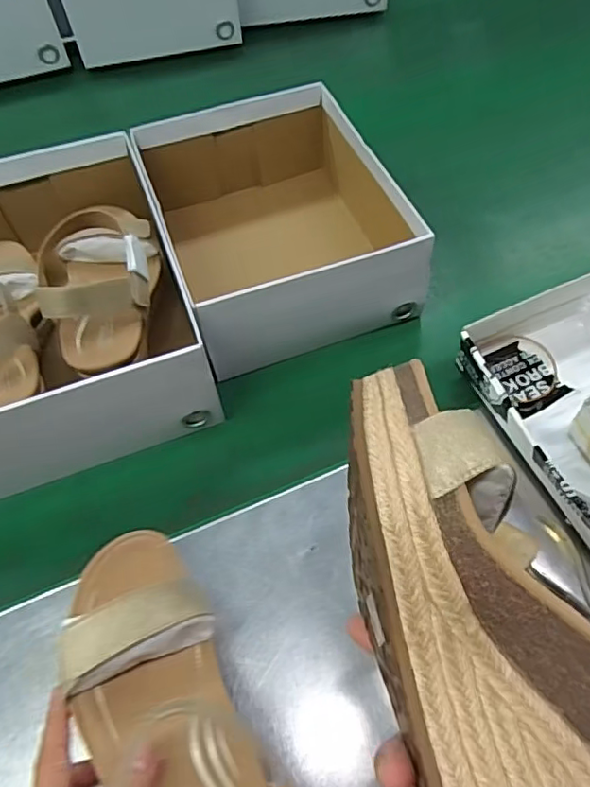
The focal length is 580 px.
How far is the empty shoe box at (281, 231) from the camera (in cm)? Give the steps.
Opposite edges: (252, 98), (333, 344)
Real size ≈ 26.0 cm
Apparent size = √((333 − 252)² + (344 − 98)²) = 259 px
Depth = focal length × real size / apparent size = 580 × 26.0 / 259 = 58.2 cm
